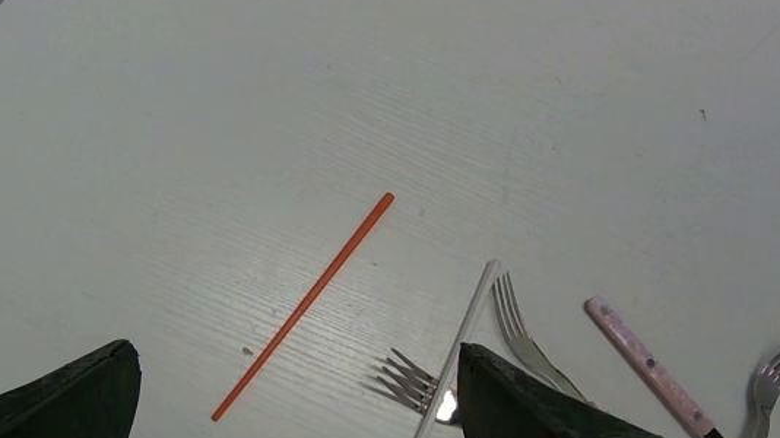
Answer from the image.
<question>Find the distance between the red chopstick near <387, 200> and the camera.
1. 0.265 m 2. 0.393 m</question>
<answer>2</answer>
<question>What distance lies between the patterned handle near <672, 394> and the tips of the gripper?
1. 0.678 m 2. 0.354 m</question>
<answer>2</answer>
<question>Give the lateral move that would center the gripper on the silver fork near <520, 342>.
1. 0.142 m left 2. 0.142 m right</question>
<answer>2</answer>
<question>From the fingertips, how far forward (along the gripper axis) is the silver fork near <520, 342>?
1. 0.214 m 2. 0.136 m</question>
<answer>2</answer>
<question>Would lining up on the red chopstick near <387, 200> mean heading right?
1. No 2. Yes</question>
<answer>2</answer>
